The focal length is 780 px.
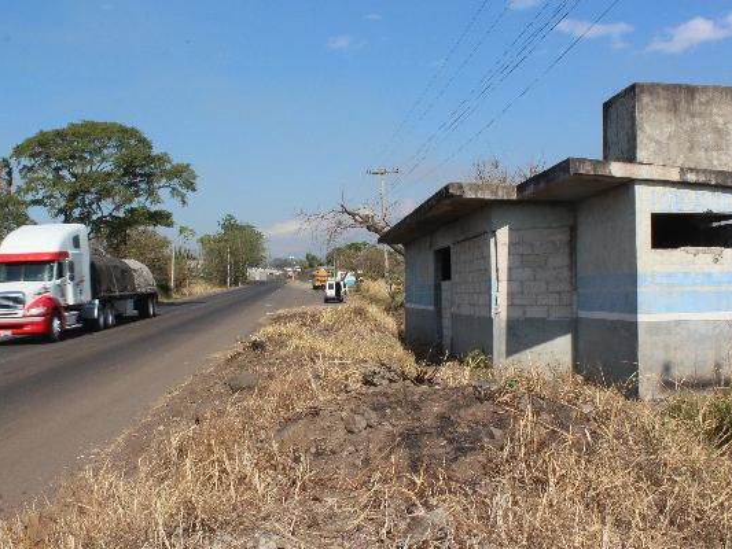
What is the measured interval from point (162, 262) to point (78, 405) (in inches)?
2000

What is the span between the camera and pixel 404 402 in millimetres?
6989

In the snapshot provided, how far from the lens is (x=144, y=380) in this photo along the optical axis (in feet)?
45.6

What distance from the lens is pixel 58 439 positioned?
913cm

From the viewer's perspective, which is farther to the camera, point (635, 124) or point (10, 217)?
point (10, 217)

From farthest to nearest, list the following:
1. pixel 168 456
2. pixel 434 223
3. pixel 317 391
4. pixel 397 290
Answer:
1. pixel 397 290
2. pixel 434 223
3. pixel 317 391
4. pixel 168 456

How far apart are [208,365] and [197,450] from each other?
9.33 metres

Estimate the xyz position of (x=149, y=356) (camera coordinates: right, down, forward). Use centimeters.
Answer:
(-502, 189, 1804)

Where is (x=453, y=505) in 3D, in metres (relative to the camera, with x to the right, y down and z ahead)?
(0.54, 1.42, 4.79)

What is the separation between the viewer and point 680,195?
1036 cm

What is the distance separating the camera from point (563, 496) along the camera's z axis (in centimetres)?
498

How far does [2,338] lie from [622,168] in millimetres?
22122

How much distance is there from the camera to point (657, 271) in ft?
33.4

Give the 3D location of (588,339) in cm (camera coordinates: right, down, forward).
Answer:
(337, 99, 1182)

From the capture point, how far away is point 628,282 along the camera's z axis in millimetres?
10441

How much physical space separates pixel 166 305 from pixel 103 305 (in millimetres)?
20268

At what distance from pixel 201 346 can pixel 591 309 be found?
11.2 meters

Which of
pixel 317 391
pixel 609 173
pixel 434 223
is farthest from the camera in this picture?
pixel 434 223

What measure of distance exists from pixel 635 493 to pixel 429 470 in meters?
1.36

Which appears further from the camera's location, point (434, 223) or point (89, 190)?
point (89, 190)

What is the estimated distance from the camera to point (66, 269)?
2485 cm

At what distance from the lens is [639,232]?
10.2 metres

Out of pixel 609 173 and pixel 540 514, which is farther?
pixel 609 173
